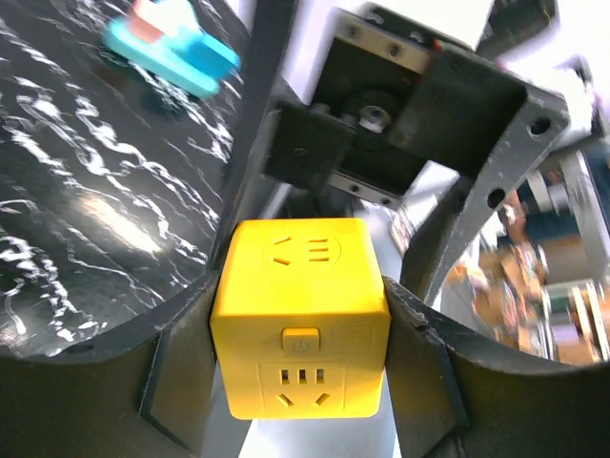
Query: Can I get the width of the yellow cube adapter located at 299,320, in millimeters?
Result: Approximately 56 millimeters.
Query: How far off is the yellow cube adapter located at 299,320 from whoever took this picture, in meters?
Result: Approximately 0.117 meters.
